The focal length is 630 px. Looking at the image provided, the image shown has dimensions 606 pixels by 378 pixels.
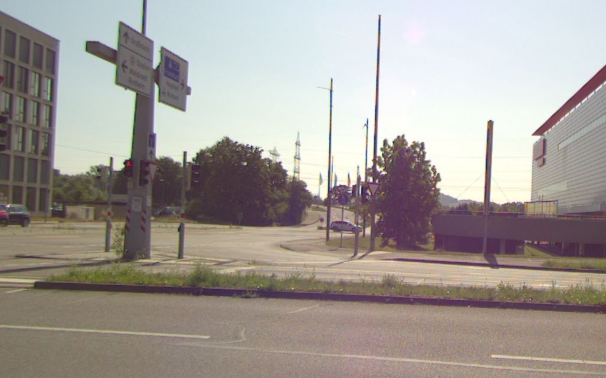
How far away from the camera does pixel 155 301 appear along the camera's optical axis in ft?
32.4

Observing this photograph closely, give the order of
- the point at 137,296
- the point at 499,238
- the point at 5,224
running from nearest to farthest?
the point at 137,296 → the point at 499,238 → the point at 5,224

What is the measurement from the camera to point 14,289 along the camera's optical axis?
10947mm

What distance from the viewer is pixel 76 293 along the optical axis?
1054 cm

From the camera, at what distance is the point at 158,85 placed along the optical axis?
21.9 m

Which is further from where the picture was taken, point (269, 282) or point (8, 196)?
point (8, 196)

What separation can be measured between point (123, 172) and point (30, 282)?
374 inches

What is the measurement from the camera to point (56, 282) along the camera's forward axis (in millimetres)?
11577

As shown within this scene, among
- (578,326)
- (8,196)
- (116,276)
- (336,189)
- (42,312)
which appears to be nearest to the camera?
(578,326)

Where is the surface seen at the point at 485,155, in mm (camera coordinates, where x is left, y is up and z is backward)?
(-8517, 1498, -28249)

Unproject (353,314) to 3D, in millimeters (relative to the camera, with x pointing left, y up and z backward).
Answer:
(-718, -1672, -8675)

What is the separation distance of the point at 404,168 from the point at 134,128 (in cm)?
2565

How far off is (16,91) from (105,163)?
2535 inches

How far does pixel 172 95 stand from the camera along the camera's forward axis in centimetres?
2289

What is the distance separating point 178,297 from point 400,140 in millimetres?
35316

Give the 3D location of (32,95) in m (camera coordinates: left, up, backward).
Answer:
(33.52, 11.33, -85.89)

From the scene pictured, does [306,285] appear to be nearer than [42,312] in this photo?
No

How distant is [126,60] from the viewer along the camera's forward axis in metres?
19.8

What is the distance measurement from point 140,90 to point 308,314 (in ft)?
45.9

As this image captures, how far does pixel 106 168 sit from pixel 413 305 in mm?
17939

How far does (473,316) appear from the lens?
27.9 feet

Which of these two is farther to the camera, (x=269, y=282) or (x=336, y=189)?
(x=336, y=189)

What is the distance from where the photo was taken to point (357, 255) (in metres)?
26.4
